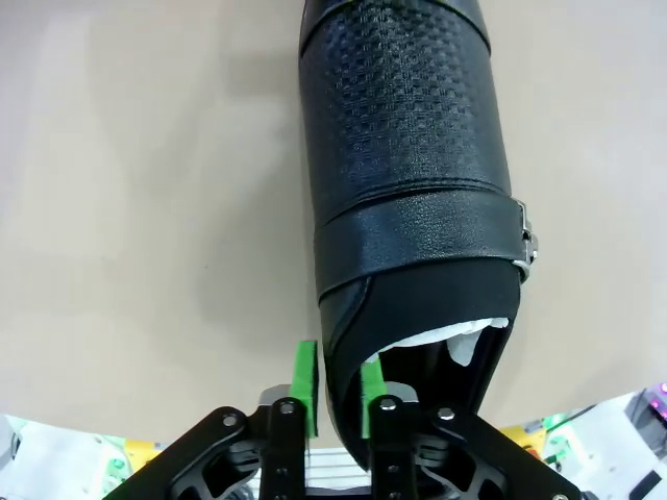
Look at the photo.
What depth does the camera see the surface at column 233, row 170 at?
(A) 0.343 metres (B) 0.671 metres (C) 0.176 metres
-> C
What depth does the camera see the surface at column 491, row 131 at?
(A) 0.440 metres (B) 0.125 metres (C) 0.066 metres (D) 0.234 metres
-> B
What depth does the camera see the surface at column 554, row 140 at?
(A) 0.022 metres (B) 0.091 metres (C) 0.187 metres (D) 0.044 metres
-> C
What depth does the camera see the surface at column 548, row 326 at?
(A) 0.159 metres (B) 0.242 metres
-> B
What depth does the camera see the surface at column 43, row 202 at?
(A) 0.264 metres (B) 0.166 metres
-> B
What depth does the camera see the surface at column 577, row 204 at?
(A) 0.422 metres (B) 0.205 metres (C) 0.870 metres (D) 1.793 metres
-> B
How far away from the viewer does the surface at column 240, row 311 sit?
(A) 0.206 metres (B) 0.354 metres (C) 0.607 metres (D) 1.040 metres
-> A
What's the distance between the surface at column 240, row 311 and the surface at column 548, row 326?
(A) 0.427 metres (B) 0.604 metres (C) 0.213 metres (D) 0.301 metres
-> C
